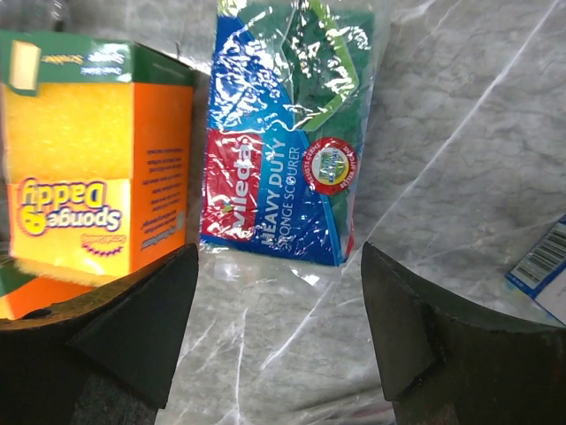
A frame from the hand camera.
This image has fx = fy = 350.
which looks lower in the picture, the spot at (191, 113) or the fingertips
The fingertips are lower in the picture.

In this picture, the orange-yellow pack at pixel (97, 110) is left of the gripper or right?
left

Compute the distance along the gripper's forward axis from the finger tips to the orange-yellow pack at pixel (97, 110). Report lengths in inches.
2.2 in along the approach axis.

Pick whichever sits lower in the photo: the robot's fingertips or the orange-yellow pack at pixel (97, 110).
The robot's fingertips are lower in the photo.

